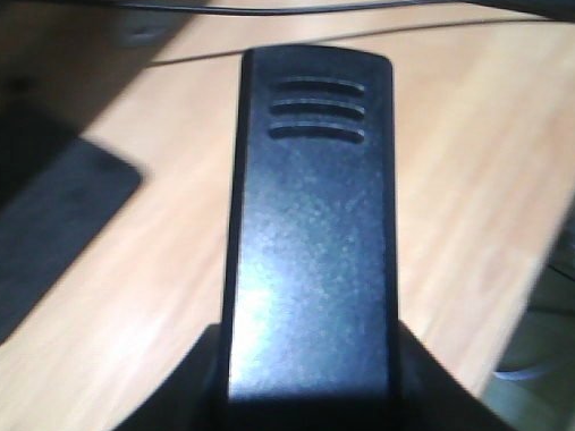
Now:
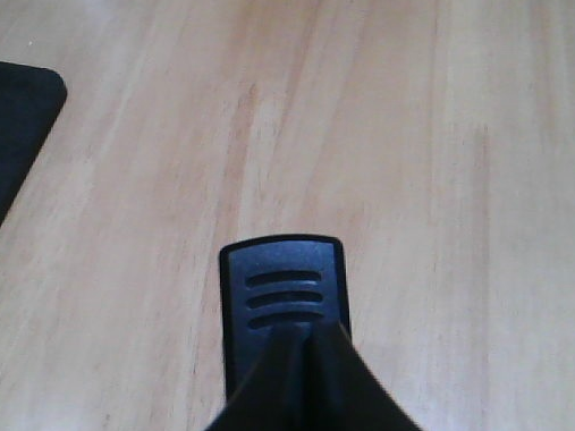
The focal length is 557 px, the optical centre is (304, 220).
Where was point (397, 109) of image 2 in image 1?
hidden
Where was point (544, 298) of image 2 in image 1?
hidden
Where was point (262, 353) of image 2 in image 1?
on the gripper
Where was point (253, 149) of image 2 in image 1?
hidden
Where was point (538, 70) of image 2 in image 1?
[431, 247]
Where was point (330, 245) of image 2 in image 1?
moved
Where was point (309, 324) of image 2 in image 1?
on the gripper
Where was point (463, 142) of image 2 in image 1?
hidden
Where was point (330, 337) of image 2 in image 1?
on the gripper
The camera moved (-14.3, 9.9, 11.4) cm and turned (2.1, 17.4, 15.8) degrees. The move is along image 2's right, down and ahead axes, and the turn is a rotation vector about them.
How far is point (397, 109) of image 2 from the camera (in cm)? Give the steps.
In image 1: hidden, so can't triangulate
Depth ≈ 27.5 cm
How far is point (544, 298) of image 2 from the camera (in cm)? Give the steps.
In image 1: hidden, so can't triangulate
Depth ≈ 22.3 cm
